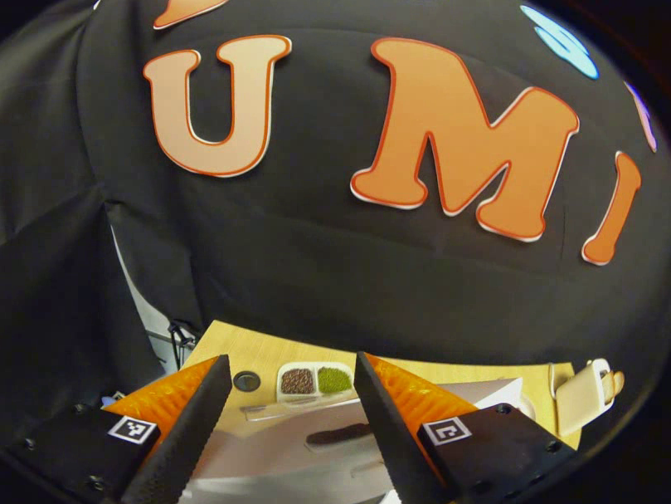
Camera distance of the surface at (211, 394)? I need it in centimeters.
roughly 10.2cm
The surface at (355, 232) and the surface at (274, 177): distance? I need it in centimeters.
roughly 17.4cm
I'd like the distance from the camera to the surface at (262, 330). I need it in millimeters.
roughly 692mm
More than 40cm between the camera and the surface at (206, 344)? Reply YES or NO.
YES
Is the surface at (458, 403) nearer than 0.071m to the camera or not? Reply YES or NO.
NO
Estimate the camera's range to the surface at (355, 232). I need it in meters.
roughly 0.450m
